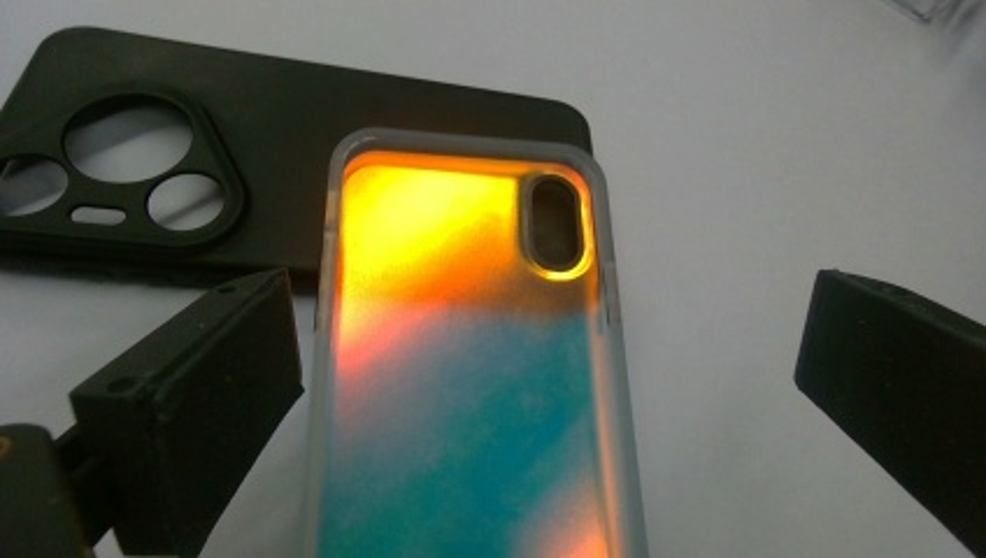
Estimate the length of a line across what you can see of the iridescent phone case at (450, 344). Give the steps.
Real size ≈ 8.1 cm
Opposite edges: (319, 344), (622, 344)
Size in the image = 622 - 319 = 303 px
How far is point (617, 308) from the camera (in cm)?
15.1
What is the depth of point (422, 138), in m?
0.147
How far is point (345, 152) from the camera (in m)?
0.140
